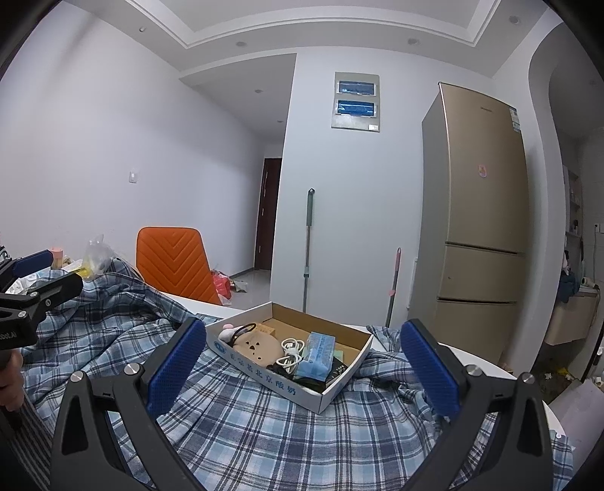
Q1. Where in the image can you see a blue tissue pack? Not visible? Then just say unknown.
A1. column 317, row 355

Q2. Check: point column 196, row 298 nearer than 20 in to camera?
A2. No

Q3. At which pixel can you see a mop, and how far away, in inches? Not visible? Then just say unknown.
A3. column 308, row 246, 59 in

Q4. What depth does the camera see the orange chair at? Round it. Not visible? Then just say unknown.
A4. ~37 in

